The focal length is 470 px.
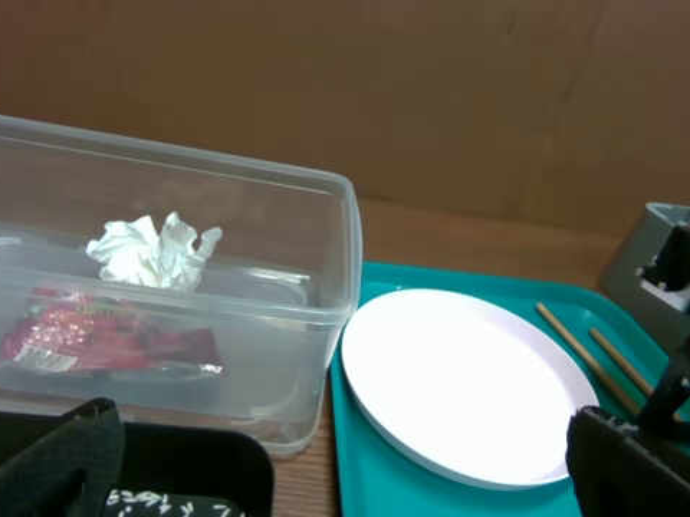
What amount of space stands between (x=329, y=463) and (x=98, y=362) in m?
0.144

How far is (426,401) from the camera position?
319 mm

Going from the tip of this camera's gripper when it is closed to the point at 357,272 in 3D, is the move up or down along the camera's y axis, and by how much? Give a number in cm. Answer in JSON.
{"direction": "up", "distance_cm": 2.6}

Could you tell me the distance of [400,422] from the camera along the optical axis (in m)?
0.298

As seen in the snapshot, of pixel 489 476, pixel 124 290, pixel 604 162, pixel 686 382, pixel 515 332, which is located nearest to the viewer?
pixel 124 290

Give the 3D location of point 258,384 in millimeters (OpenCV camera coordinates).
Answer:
(-49, 71, 262)

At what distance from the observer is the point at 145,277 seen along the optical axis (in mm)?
327

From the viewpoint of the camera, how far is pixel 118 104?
0.555m

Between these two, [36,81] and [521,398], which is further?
[36,81]

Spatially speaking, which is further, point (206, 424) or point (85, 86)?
point (85, 86)

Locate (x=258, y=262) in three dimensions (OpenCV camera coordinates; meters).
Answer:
(-0.077, 0.003, 0.415)

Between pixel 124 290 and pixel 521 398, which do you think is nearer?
pixel 124 290

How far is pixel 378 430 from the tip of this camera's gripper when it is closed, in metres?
0.205

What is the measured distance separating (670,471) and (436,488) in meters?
0.226

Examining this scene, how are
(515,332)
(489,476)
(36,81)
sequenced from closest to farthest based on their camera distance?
(489,476), (515,332), (36,81)

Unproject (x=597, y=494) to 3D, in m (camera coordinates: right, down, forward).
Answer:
(0.047, 0.044, 0.085)

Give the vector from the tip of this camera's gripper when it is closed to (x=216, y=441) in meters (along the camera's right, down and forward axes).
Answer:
(-0.062, 0.055, 0.131)

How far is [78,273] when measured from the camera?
0.370 m

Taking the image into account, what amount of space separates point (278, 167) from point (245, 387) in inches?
7.17

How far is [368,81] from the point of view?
21.66 inches

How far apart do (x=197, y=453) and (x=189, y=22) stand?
46.5cm

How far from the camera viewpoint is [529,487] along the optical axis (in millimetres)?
263

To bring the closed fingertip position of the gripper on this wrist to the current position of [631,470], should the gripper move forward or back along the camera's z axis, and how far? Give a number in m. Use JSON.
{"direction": "back", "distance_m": 0.020}

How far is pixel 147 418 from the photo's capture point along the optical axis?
0.262 metres

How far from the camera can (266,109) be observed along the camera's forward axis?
1.847 ft

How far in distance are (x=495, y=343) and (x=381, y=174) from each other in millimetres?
298
